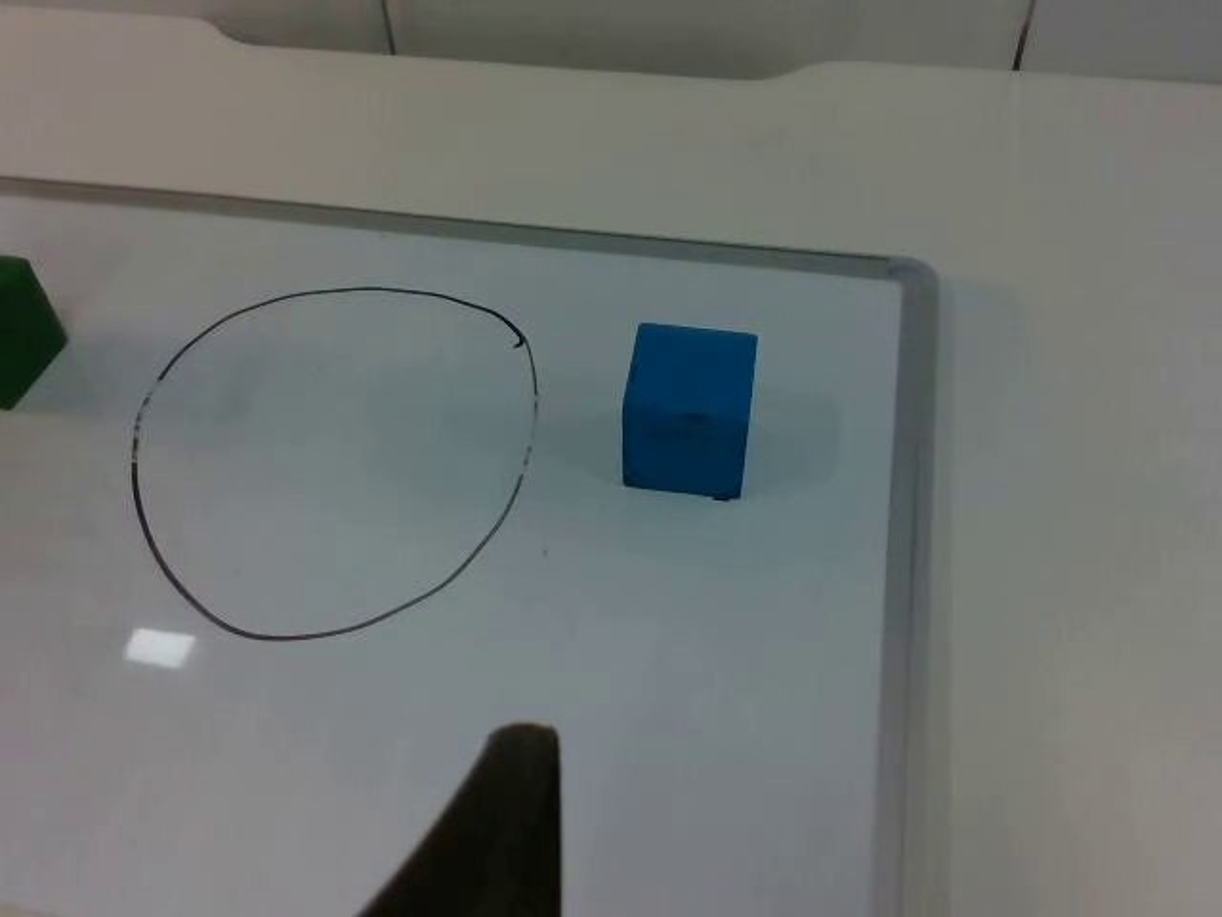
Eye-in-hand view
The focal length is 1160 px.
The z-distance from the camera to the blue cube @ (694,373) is 18 inches.
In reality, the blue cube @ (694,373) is 2 inches wide.
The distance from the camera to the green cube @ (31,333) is 21 inches.
